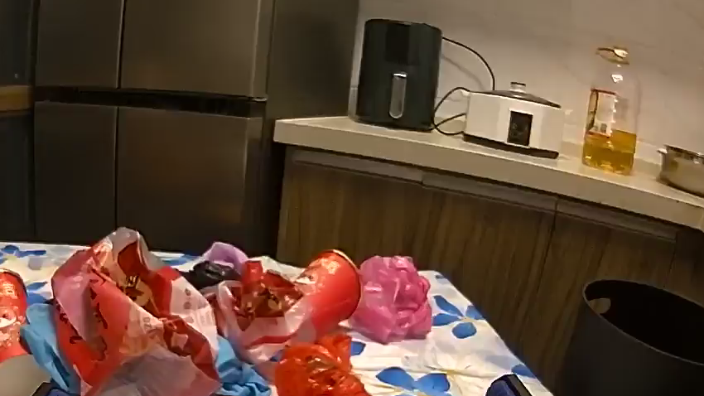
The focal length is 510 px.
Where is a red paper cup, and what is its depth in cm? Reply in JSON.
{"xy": [333, 285], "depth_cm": 46.4}
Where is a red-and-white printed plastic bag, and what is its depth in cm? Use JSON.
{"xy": [135, 330], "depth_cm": 29.1}
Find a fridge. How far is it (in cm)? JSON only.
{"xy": [200, 12], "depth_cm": 99.0}
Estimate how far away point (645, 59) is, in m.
1.165
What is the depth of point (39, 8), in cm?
118.2
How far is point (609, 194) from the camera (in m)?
0.856
